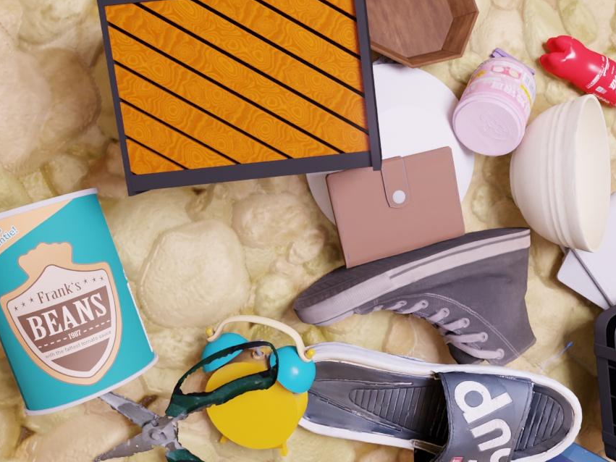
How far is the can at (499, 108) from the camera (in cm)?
63.1
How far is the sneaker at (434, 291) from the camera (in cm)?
61.6
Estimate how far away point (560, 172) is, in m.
0.61
